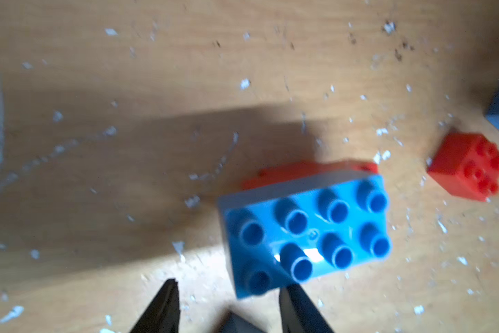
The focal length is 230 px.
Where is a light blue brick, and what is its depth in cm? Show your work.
Pixel: (305, 235)
Edge pixels: (226, 249), (387, 211)
Size in pixels = √((387 - 226)² + (249 - 211)²) = 165 px
Physical size ≈ 6.4 cm
Distance = focal length × physical size / size in pixels = 230 × 6.4 / 165 = 8.9 cm
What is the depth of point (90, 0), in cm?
11.4
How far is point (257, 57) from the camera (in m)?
0.13
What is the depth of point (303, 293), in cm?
7.9
